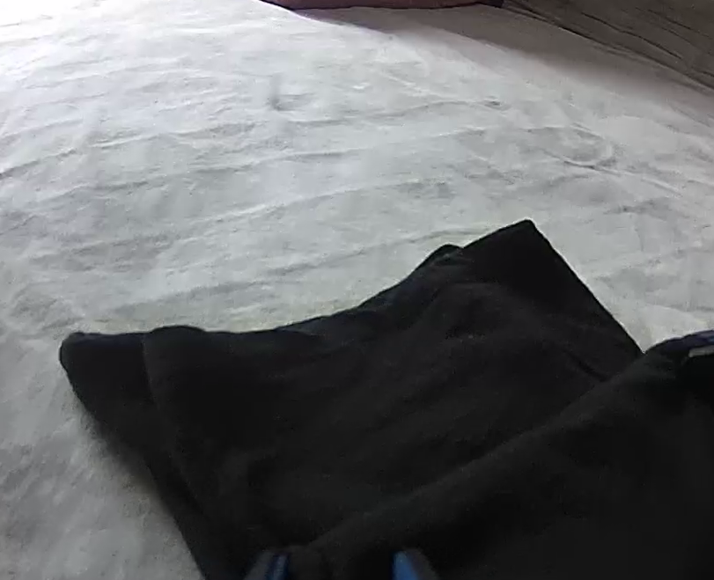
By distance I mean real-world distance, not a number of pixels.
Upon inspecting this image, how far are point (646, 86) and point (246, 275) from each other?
2.224ft

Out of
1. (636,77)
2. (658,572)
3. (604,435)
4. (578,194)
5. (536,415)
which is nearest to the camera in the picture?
(658,572)

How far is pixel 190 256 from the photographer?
1.009 feet

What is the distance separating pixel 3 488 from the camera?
18.2 cm

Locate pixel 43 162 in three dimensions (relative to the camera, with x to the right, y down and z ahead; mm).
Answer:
(-196, -88, 381)

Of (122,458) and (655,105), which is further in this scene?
(655,105)

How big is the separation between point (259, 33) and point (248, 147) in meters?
0.350

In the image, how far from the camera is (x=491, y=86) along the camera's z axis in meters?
0.623

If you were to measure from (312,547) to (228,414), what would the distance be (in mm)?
53

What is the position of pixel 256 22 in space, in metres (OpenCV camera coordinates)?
(-0.117, -0.329, 0.750)

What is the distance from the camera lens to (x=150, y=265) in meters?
0.298

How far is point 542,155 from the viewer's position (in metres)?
0.490

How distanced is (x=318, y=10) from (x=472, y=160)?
0.545m

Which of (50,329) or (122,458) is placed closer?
(122,458)

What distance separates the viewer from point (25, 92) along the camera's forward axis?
1.625 ft

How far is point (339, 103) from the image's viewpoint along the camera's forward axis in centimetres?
52.0

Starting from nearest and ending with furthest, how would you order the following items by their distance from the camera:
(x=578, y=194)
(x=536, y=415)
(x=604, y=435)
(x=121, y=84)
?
1. (x=604, y=435)
2. (x=536, y=415)
3. (x=578, y=194)
4. (x=121, y=84)

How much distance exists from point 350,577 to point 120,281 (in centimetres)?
18.6

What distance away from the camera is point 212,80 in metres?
0.539

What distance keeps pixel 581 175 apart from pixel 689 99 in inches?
16.79

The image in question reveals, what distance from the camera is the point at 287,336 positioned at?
0.233 metres

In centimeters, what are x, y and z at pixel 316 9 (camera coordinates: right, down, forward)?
(-5.4, -40.5, 88.2)

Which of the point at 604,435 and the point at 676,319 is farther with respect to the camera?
the point at 676,319
